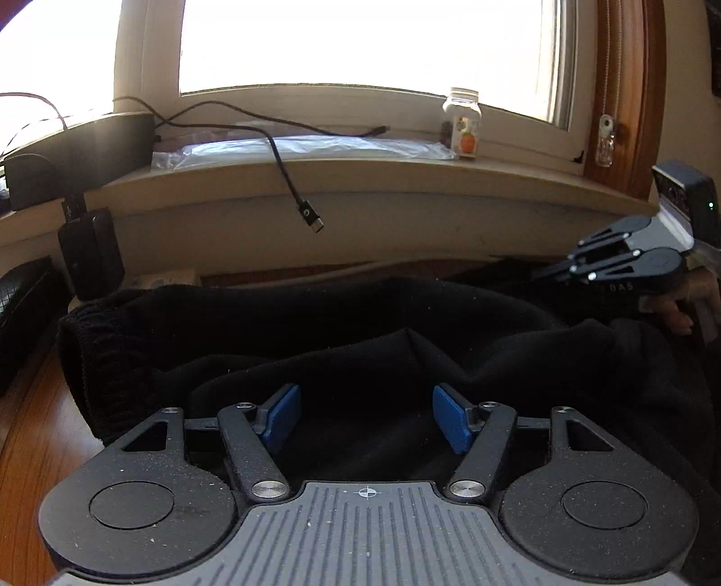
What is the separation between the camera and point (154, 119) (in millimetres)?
283

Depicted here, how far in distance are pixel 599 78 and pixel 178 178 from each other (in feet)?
2.14

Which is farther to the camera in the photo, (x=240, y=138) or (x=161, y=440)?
(x=240, y=138)

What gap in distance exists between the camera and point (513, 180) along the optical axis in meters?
0.31

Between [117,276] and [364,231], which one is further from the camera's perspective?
[364,231]

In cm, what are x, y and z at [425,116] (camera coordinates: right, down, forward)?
(7.2, -24.6, 37.9)

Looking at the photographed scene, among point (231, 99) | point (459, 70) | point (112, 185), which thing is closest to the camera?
point (112, 185)

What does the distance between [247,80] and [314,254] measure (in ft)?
0.78

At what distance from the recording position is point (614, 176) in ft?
1.41

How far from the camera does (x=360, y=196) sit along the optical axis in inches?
12.02

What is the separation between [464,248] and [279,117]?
0.27 m

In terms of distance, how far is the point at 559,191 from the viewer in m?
0.34

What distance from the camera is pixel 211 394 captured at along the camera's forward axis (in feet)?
0.46

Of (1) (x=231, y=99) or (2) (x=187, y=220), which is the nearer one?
(2) (x=187, y=220)

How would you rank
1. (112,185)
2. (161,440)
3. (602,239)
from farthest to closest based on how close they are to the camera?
1. (602,239)
2. (112,185)
3. (161,440)

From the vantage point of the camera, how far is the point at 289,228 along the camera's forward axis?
295 millimetres

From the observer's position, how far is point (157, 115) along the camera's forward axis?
265mm

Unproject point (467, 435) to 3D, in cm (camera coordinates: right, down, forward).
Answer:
(2.9, 3.7, 9.3)

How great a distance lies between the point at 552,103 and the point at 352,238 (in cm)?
44.2

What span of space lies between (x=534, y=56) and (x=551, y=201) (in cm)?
29.3

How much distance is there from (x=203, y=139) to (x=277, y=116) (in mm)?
98

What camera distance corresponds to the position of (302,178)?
0.25 metres

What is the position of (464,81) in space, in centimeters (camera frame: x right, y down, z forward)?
(13.6, -32.5, 39.1)
